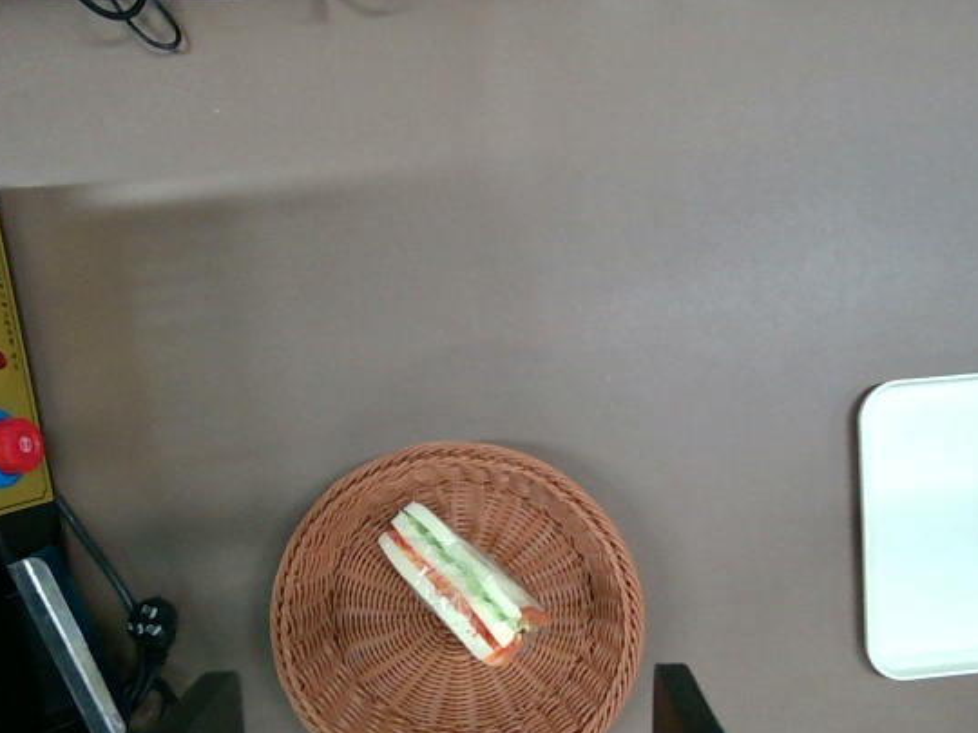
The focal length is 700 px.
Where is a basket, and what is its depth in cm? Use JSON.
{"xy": [337, 665], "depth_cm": 58.7}
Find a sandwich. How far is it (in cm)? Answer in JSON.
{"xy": [462, 585], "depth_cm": 50.9}
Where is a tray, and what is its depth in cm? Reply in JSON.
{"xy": [946, 540], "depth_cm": 61.0}
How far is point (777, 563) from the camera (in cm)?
61.0
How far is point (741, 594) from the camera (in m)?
0.611
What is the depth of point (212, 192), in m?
0.569
